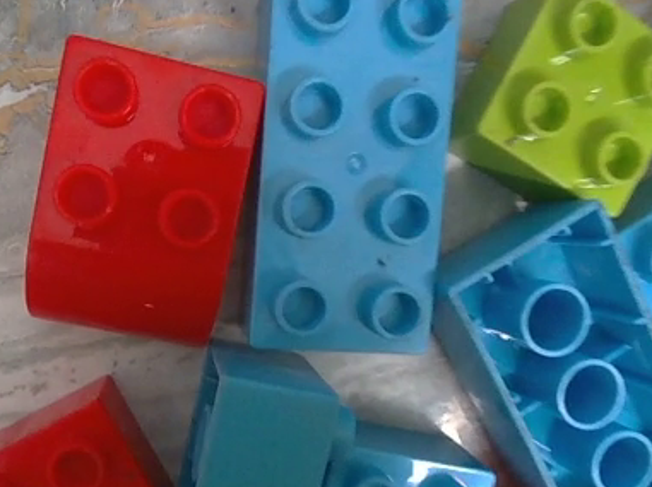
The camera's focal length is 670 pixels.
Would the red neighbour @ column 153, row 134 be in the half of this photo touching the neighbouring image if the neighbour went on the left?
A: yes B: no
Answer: A
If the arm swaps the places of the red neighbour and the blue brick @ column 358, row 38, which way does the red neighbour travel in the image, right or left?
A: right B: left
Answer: A
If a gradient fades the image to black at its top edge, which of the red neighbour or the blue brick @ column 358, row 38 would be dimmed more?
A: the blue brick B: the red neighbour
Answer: A
